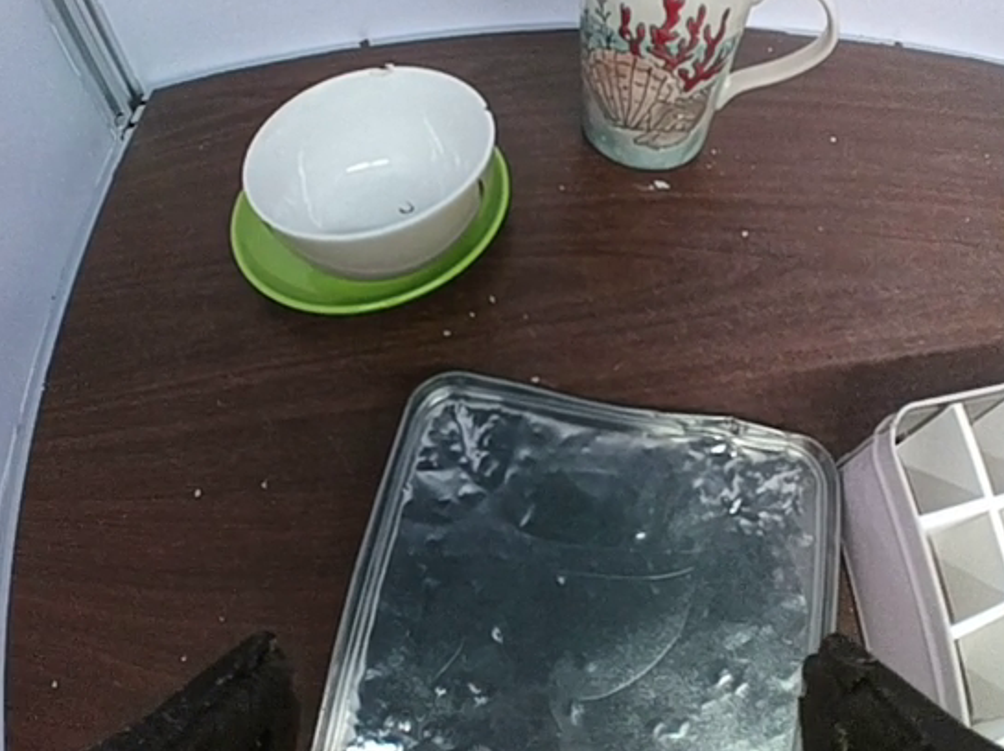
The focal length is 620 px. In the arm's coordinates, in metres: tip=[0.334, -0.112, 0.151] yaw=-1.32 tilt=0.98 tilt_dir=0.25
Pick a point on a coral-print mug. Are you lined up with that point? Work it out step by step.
Coral-print mug: at (665, 26)
Going straight down, the gripper lands at: (545, 690)
Offset right in the image: about 0.053 m
Offset up in the image: about 0.259 m
Image right, in the arm's axes = (cos(yaw), sin(yaw)) = (cos(-1.32), sin(-1.32)) = (0.248, -0.969)
Image up, in the arm's axes = (-sin(yaw), cos(yaw)) = (0.969, 0.248)
Move = offset right * image right + offset up * image up = 0.053 * (0.248, -0.969) + 0.259 * (0.969, 0.248) = (0.264, 0.013) m
Goal = tip + move = (0.334, -0.112) + (0.264, 0.013) = (0.598, -0.099) m
Distance to move = sqrt(0.264^2 + 0.013^2) = 0.264 m
Lined up (within 0.02 m)? 0.264 >= 0.02, so no
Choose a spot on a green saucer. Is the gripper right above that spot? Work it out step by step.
Green saucer: at (365, 293)
Going straight down, the gripper lands at: (545, 690)
Offset right in the image: about -0.088 m
Offset up in the image: about 0.173 m
Image right, in the arm's axes = (cos(yaw), sin(yaw)) = (cos(-1.32), sin(-1.32)) = (0.248, -0.969)
Image up, in the arm's axes = (-sin(yaw), cos(yaw)) = (0.969, 0.248)
Move = offset right * image right + offset up * image up = -0.088 * (0.248, -0.969) + 0.173 * (0.969, 0.248) = (0.146, 0.128) m
Goal = tip + move = (0.334, -0.112) + (0.146, 0.128) = (0.480, 0.016) m
Distance to move = sqrt(0.146^2 + 0.128^2) = 0.194 m
Lined up (within 0.02 m)? 0.194 >= 0.02, so no
